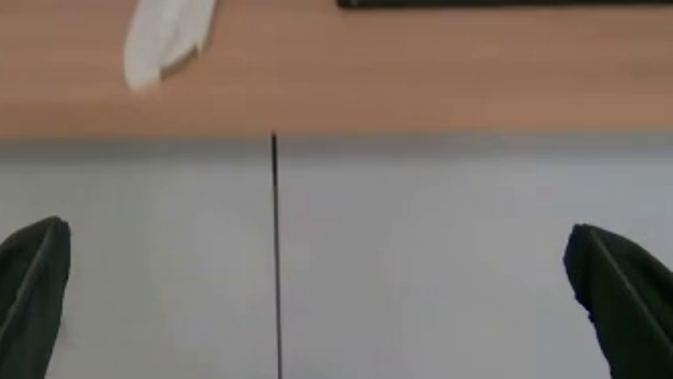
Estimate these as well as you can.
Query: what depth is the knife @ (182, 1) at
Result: 35.1 cm
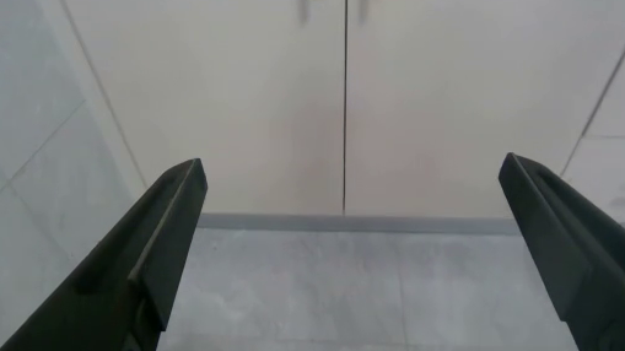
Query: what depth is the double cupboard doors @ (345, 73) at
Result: 63.9 cm
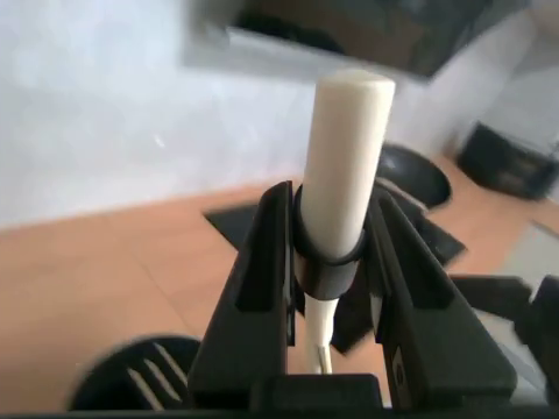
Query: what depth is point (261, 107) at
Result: 90.7 cm
